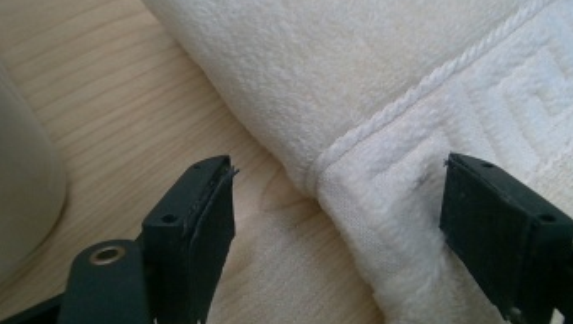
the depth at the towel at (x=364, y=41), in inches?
5.1 in
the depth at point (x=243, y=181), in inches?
5.4 in
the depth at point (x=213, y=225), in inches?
3.3 in
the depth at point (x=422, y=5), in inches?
5.4 in
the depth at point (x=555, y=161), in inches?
4.4 in
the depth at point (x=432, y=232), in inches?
3.8 in
